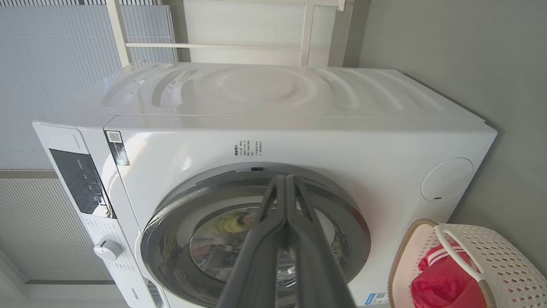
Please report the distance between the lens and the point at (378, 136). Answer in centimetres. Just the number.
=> 38.9
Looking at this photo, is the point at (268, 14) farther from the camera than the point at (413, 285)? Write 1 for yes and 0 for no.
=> 1
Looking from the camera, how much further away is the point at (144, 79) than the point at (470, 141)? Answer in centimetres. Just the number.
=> 15.4
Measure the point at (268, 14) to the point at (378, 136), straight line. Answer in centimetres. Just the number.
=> 82.3
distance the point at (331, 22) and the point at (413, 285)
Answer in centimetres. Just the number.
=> 96.7
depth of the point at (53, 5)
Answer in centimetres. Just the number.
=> 92.4
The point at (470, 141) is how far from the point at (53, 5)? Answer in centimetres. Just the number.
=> 142.5
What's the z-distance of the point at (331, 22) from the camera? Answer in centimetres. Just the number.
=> 100.3
